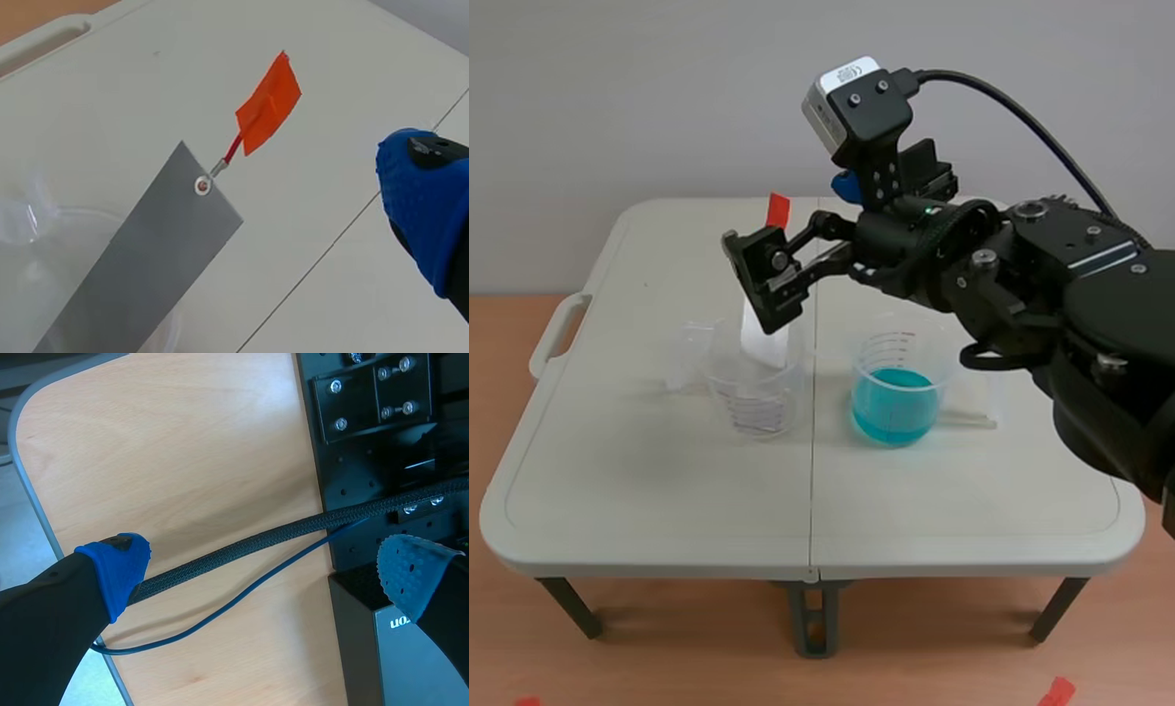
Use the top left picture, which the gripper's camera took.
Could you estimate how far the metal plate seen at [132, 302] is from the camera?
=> around 8.5 inches
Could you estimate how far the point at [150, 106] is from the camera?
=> around 15.2 inches
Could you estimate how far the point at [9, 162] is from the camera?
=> around 13.4 inches
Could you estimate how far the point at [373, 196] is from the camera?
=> around 14.5 inches
